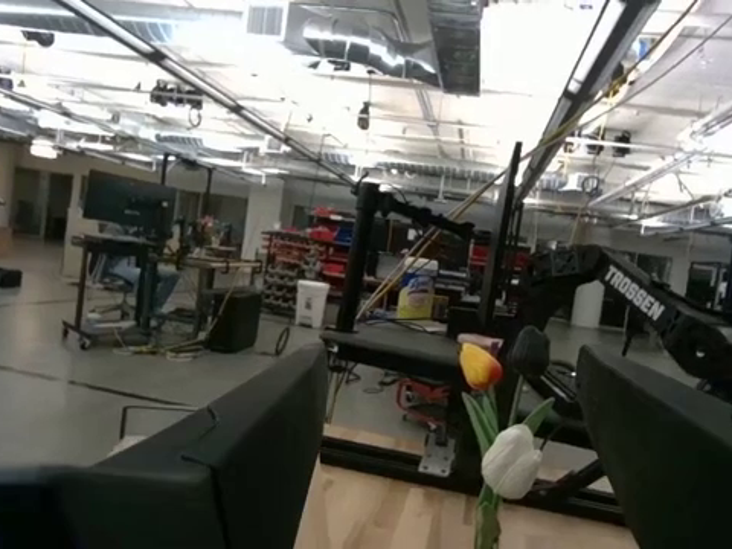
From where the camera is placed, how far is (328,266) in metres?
5.043

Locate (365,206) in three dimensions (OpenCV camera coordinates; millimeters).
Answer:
(1, -157, 1152)

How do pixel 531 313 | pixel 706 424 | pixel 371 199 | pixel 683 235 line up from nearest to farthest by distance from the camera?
pixel 706 424 → pixel 531 313 → pixel 371 199 → pixel 683 235

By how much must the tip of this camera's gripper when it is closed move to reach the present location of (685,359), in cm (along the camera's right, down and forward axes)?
(30.8, 6.7, 36.8)

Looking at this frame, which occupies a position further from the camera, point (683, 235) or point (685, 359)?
point (683, 235)

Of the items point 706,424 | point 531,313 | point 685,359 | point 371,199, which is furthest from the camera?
point 371,199

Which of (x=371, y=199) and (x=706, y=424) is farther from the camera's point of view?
(x=371, y=199)

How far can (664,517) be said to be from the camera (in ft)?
0.236

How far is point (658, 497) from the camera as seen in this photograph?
0.073m

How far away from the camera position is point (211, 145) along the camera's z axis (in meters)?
5.094

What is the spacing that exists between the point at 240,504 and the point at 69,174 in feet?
20.325

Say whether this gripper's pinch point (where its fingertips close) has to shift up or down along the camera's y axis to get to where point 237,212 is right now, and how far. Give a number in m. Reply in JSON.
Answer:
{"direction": "up", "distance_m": 0.654}

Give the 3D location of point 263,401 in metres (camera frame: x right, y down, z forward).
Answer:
(-0.016, 0.020, 0.078)

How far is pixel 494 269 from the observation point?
3.310 feet

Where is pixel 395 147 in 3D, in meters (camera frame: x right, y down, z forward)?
(0.300, -1.247, 4.847)

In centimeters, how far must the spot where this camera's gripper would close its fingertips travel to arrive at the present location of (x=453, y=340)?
119.3

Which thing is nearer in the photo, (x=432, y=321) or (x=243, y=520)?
(x=243, y=520)

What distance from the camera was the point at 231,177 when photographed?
204.49 inches

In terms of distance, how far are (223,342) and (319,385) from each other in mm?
4447

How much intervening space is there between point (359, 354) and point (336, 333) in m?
0.100

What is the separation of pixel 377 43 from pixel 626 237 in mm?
2963

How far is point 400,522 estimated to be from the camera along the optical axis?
25.71 inches

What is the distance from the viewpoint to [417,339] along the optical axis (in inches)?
48.66

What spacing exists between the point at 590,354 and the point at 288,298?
16.526 feet

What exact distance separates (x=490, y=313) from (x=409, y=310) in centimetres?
46.3

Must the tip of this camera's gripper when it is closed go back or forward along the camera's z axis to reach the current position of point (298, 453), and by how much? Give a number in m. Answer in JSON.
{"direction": "back", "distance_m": 0.022}

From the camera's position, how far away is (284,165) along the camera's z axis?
5.141 meters
